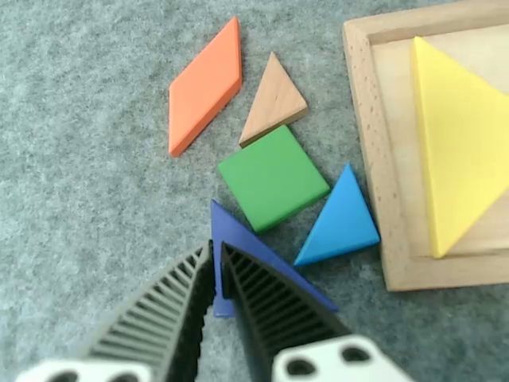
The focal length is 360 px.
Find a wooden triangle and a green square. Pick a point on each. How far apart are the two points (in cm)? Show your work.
Wooden triangle: pixel (273, 101), depth ≈ 16.2 cm
Green square: pixel (273, 177), depth ≈ 14.9 cm
Difference across the image ≈ 3.4 cm
Depth difference = 16.2 - 14.9 = 1.3 cm
Straight-line distance = √(difference across the image² + depth difference²) = √(3.4² + 1.3²) = 3.6 cm
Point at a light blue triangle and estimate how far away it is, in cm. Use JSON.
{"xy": [339, 219], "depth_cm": 13.7}
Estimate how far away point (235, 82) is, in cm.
16.6
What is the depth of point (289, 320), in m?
0.086
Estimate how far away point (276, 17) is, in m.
0.175
